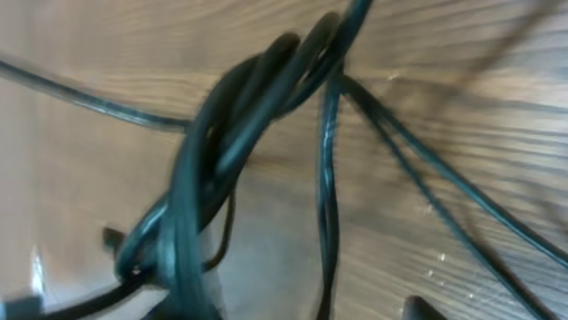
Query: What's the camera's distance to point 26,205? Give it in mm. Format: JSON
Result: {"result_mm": 711}
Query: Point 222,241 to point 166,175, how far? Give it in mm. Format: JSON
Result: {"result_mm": 95}
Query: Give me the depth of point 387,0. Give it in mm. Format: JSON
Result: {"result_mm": 200}
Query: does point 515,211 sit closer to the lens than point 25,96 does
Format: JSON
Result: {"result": true}
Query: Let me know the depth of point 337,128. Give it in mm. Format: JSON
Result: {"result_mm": 228}
